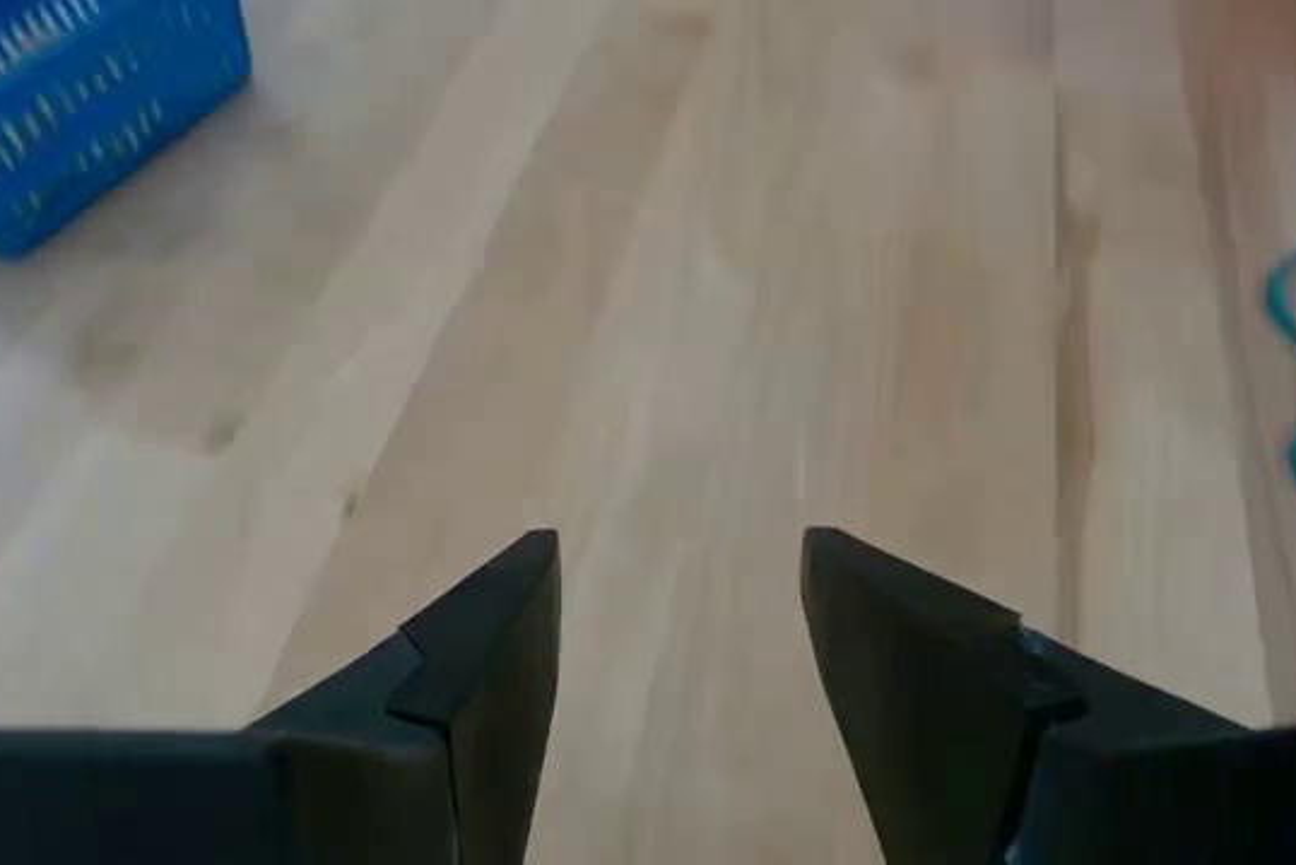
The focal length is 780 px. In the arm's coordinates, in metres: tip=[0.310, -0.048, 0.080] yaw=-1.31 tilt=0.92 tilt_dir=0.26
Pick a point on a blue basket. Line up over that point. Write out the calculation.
Blue basket: pixel (8, 97)
Spot straight below the gripper: (651, 724)
Gap right in the picture ≈ -0.200 m
Gap up in the picture ≈ 0.179 m
Picture right, in the arm's axes = (cos(yaw), sin(yaw)) = (cos(-1.31), sin(-1.31)) = (0.258, -0.966)
Picture up, in the arm's axes = (-sin(yaw), cos(yaw)) = (0.966, 0.258)
Move = gap right × picture right + gap up × picture up = -0.200 × (0.258, -0.966) + 0.179 × (0.966, 0.258) = (0.121, 0.239) m
New position = tip + move = (0.310, -0.048) + (0.121, 0.239) = (0.431, 0.191) m
Length of the move = √(0.121² + 0.239²) = 0.268 m
Lined up to begin with (within 0.02 m)? 0.268 ≥ 0.02, so no
